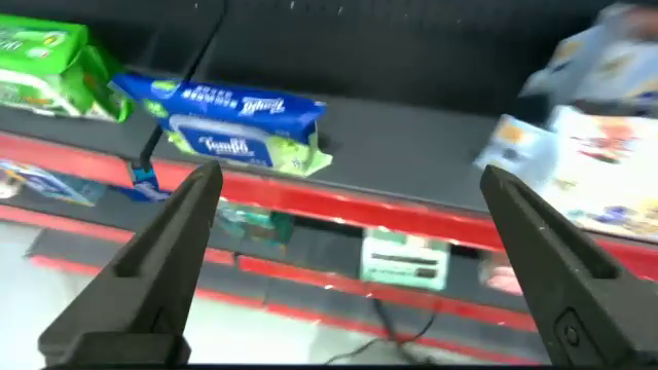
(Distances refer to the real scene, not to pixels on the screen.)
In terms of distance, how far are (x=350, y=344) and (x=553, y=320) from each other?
1091mm

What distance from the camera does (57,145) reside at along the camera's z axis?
40.8cm

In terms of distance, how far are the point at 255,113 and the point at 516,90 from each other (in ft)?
1.120

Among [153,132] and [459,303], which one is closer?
[153,132]

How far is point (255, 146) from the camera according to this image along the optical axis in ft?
1.116

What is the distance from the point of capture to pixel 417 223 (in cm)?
38.2

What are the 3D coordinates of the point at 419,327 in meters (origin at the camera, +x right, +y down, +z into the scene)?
(0.259, 0.406, 1.007)

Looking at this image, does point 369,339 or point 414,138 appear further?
point 369,339

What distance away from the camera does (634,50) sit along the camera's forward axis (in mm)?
337

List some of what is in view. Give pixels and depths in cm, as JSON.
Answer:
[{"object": "blue wipes pack", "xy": [231, 134], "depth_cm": 32.8}, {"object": "white packs", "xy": [607, 163], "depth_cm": 27.5}]

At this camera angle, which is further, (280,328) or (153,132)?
(280,328)

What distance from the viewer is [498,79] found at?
44.9cm

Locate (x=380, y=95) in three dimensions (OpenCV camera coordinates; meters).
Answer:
(0.063, -0.125, 0.442)

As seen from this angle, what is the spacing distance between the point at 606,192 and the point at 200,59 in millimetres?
500

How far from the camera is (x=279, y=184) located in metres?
0.385

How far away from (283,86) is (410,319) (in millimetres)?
827

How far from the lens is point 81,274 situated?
3.983 ft

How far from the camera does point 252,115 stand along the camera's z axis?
30.8 cm
